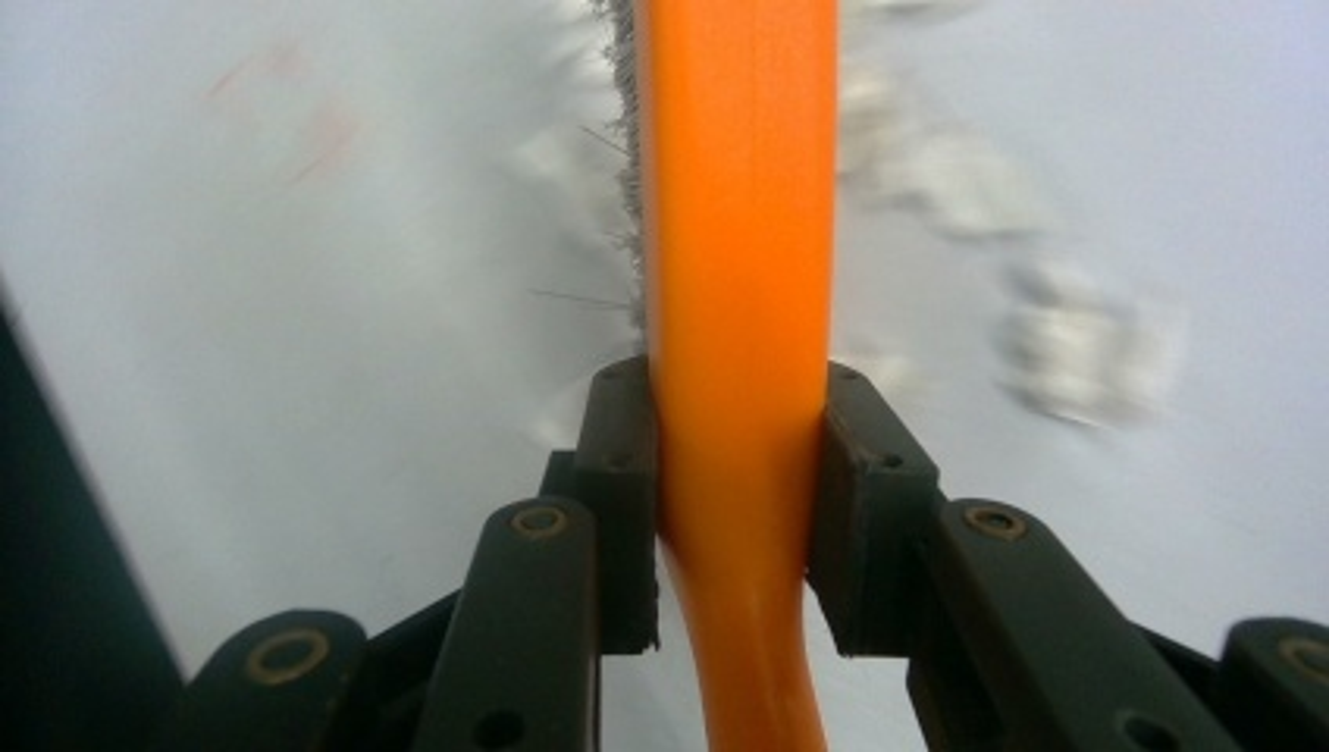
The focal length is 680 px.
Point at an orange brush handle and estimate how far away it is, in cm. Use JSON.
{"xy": [735, 57], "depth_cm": 7.6}
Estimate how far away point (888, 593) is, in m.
0.077
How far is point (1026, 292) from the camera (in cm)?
19.5
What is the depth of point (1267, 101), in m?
0.203
